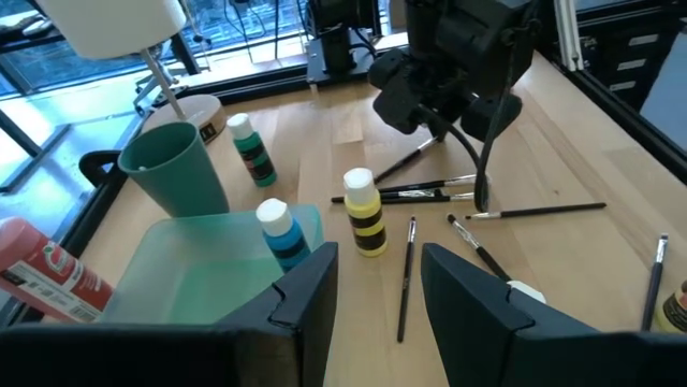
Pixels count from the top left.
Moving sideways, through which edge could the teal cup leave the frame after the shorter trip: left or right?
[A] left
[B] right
A
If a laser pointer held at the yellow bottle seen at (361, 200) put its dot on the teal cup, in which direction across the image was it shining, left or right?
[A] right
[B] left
B
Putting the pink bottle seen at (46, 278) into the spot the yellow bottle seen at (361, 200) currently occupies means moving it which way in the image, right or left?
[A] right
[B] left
A
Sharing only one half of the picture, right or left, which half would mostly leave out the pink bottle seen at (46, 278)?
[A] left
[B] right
B
